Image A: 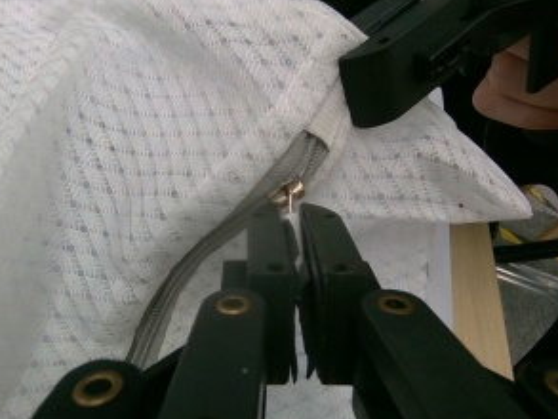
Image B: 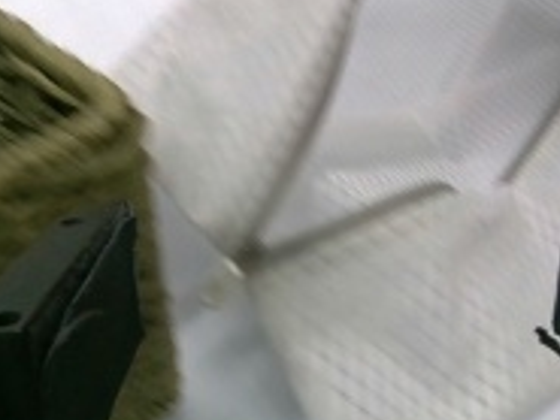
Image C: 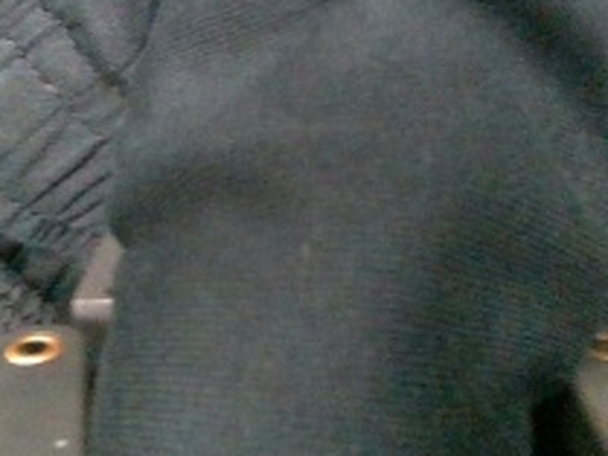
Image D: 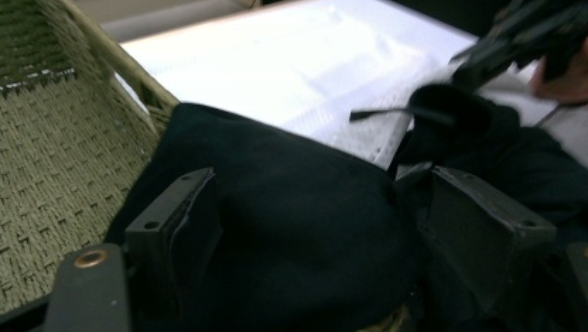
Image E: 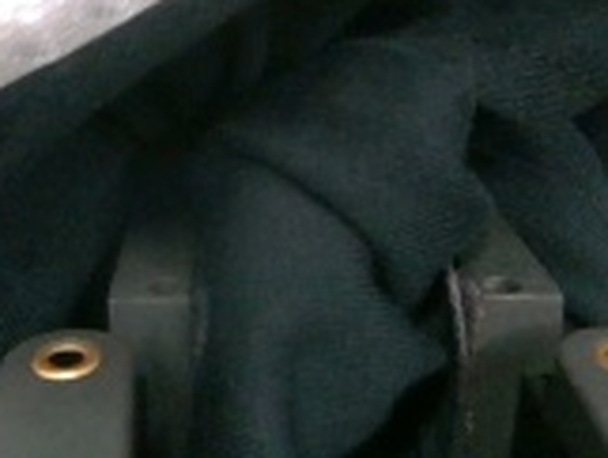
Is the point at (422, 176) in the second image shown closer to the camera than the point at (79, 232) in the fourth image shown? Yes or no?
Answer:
no
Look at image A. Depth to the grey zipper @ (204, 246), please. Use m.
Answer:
0.109 meters
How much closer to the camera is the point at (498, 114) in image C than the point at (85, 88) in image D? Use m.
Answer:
0.252 meters
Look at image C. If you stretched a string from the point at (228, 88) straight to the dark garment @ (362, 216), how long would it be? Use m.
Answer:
0.020 meters
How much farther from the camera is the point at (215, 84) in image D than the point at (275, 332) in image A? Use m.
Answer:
0.284 meters
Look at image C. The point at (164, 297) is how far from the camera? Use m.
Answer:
0.065 meters
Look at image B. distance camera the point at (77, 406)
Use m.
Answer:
0.077 meters
